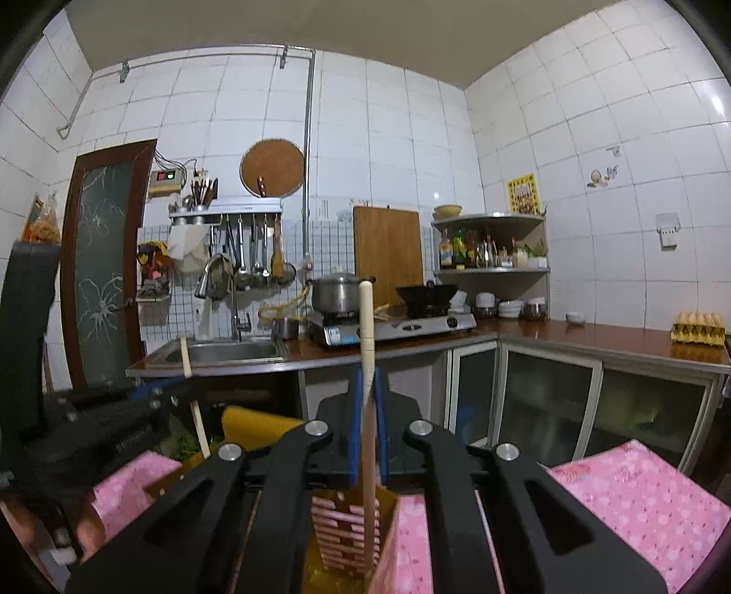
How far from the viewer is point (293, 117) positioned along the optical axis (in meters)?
1.374

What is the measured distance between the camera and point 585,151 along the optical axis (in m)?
1.072

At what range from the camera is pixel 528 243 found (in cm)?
157.3

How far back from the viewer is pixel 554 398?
93.0 cm

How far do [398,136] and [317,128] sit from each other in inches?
21.57

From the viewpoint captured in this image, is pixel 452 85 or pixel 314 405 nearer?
pixel 314 405

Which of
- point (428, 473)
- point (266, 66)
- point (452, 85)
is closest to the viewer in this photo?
point (428, 473)

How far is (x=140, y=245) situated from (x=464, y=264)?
1.766m

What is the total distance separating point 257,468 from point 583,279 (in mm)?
1722

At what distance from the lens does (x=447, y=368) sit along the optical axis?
1103 millimetres

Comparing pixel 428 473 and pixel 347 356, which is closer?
pixel 428 473

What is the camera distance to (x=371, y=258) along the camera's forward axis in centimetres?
156.1

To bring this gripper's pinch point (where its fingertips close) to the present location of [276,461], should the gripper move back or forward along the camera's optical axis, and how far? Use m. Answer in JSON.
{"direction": "back", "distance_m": 0.066}

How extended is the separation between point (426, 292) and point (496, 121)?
5.061 ft

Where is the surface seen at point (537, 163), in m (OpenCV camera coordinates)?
(1.110, -0.885, 1.425)

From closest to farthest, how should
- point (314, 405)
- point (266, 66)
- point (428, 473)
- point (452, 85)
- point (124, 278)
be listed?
point (428, 473) < point (314, 405) < point (124, 278) < point (266, 66) < point (452, 85)

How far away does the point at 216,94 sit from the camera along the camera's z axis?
1181mm

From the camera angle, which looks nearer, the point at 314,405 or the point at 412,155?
the point at 314,405

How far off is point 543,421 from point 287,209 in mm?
1624

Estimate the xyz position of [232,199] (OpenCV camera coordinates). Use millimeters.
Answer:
(-689, -518, 1275)

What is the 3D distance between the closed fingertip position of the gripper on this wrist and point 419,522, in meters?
0.223

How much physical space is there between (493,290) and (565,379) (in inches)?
38.25

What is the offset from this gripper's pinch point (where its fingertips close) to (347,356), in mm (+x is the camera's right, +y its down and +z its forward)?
(-63, 152, 807)

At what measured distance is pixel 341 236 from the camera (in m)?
1.516

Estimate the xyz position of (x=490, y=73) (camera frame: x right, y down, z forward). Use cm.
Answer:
(100.3, -182.9, 154.8)

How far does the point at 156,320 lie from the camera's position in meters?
1.157

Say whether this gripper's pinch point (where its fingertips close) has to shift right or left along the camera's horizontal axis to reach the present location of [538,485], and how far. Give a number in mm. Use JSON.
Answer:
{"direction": "right", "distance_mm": 43}
